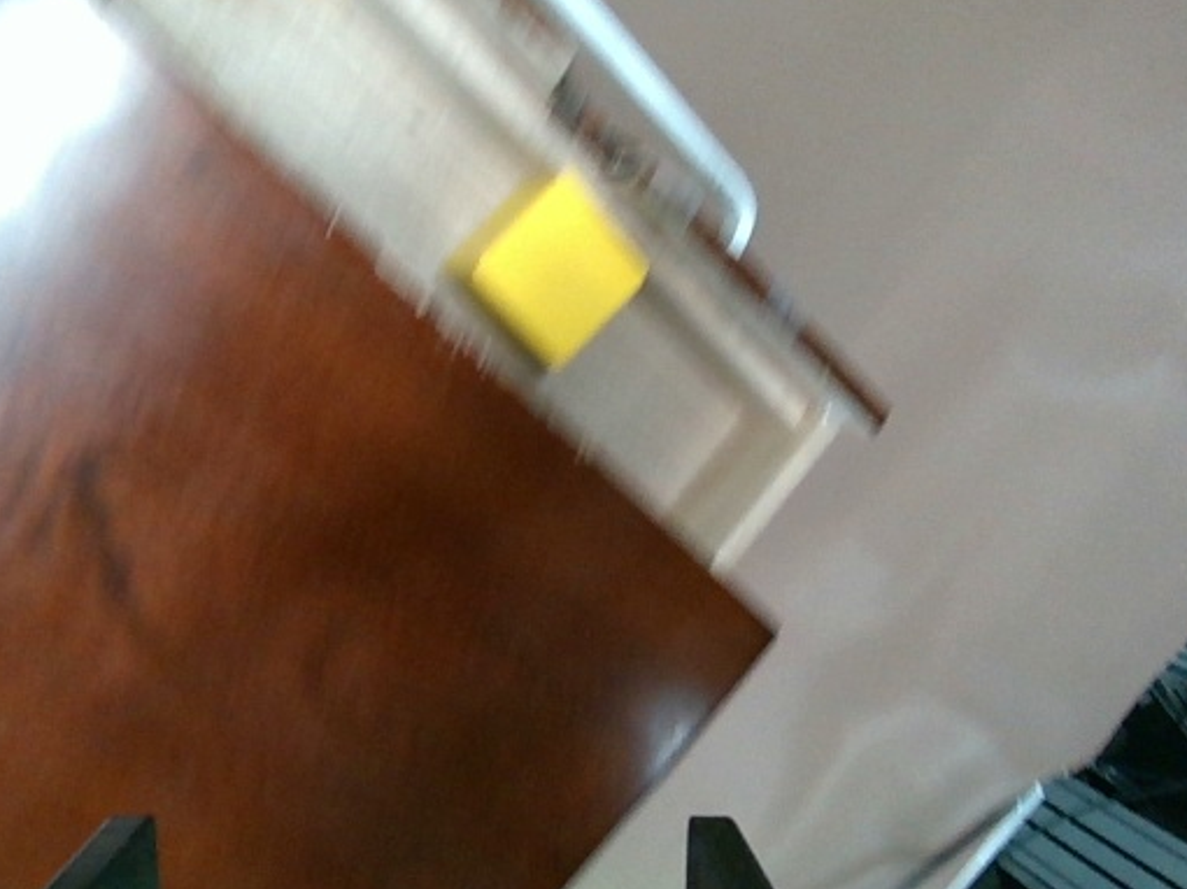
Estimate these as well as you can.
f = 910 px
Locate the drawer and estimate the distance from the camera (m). x=662, y=394, 0.404 m
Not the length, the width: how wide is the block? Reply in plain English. To fit around the block, the fingers should spread 0.057 m.
